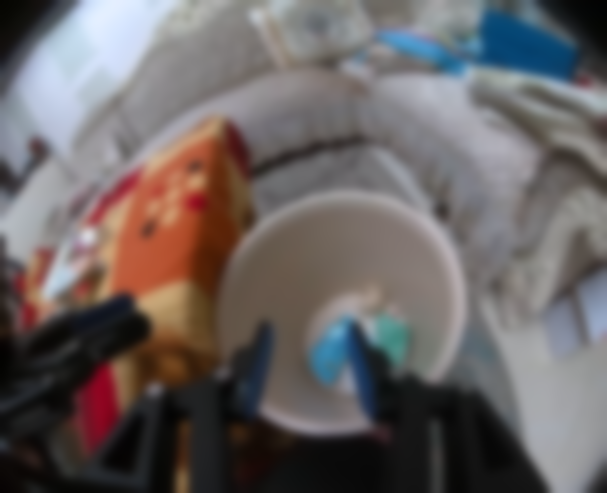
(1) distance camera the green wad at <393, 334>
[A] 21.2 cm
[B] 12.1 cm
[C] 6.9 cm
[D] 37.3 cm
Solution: [D]
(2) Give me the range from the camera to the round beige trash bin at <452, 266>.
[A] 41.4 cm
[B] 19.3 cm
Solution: [B]
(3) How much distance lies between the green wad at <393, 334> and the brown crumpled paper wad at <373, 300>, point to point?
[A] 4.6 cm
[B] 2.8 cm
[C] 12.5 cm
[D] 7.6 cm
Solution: [D]
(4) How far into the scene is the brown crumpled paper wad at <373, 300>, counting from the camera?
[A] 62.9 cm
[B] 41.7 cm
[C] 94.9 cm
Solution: [B]
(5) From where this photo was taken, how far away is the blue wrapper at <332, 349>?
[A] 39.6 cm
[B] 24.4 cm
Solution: [A]
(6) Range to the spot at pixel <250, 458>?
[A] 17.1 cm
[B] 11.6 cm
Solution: [A]
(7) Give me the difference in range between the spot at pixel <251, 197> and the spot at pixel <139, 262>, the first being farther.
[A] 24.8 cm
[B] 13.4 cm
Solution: [A]
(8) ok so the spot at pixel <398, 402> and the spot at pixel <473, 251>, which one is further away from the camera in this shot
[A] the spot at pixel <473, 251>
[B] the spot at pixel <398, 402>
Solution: [A]
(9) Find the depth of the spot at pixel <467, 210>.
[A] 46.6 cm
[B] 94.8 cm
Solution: [A]
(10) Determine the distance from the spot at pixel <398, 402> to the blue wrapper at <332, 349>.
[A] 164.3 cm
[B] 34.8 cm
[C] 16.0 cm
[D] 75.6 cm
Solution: [B]
